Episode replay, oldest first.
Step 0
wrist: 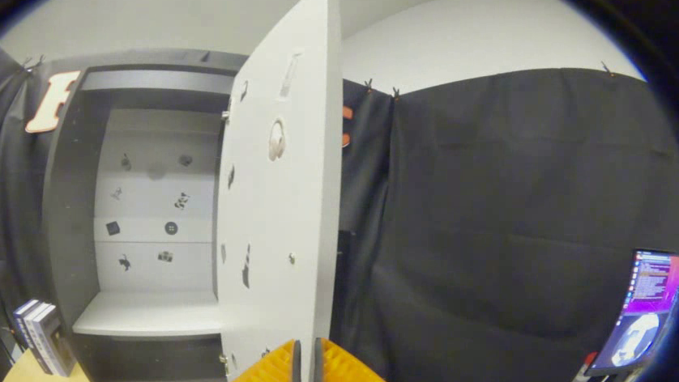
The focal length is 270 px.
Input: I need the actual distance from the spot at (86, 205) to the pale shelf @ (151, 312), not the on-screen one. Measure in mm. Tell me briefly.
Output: Looks like 358 millimetres.
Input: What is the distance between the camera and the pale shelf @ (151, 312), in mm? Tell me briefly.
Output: Roughly 436 millimetres.
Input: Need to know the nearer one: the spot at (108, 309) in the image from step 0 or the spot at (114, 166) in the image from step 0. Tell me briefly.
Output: The nearer one is the spot at (108, 309) in the image from step 0.
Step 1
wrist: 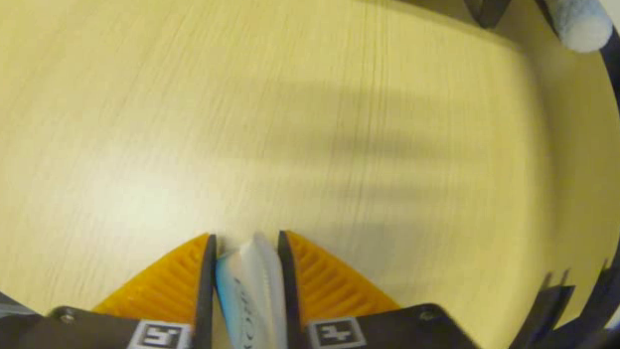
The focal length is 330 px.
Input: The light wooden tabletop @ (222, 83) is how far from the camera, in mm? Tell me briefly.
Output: Roughly 166 millimetres from the viewpoint.
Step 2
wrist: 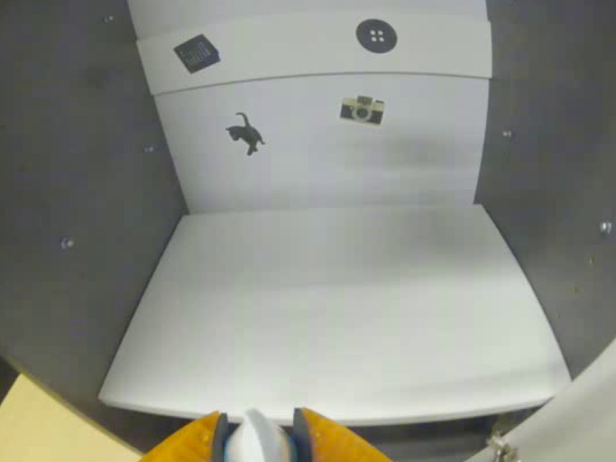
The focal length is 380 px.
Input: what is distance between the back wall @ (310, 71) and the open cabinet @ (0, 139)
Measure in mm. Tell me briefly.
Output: 271 millimetres or so.
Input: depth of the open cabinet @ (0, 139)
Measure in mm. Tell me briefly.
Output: It's about 146 millimetres away.
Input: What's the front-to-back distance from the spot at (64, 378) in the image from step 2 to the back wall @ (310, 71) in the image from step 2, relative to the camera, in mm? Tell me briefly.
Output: Approximately 150 millimetres.
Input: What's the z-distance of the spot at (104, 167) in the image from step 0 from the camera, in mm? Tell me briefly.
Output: About 521 millimetres.
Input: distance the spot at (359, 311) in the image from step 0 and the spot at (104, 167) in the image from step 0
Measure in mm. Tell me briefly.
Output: About 1091 millimetres.
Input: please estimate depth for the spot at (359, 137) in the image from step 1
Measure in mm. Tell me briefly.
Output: Approximately 174 millimetres.
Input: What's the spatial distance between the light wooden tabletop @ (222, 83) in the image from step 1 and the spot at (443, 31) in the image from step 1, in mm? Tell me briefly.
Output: About 168 millimetres apart.
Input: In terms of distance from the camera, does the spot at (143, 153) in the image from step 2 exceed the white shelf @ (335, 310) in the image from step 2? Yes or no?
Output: Yes.
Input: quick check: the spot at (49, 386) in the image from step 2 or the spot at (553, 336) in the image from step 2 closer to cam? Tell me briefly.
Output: The spot at (49, 386) in the image from step 2 is in front.
